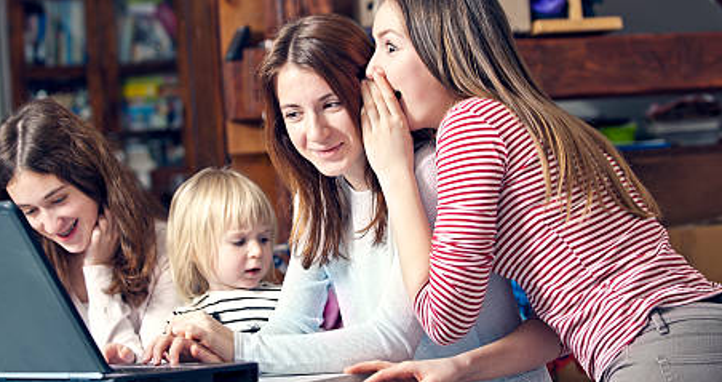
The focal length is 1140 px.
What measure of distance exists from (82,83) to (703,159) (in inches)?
156

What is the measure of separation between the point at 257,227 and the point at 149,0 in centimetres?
447

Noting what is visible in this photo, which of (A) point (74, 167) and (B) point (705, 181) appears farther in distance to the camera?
(B) point (705, 181)

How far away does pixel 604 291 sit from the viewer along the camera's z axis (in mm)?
1369

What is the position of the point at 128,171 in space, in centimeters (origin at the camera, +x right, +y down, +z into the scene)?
(-48, -4, 236)

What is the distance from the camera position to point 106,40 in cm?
626

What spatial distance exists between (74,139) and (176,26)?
426 centimetres

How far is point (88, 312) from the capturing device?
2.16 m

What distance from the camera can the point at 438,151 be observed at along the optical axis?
1.45 m

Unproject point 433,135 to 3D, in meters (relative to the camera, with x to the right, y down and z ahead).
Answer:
(0.11, -0.08, 1.66)

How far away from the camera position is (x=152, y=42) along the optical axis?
6.37 metres

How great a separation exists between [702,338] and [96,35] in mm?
5390

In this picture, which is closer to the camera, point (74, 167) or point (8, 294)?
point (8, 294)

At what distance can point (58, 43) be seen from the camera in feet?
20.4

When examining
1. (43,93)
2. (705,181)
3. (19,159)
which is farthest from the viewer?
(43,93)

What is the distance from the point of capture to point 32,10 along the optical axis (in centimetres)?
621

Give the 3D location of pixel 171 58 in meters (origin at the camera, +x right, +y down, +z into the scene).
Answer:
(-1.06, -0.74, 6.38)

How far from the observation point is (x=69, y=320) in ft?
3.91

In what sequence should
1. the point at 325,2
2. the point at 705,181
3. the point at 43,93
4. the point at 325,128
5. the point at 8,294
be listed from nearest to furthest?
the point at 8,294 → the point at 325,128 → the point at 325,2 → the point at 705,181 → the point at 43,93

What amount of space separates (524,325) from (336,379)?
1.05 ft

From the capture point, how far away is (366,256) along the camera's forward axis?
1.66m

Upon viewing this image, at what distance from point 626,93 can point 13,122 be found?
1.53 m

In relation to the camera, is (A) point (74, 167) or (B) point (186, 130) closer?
(A) point (74, 167)
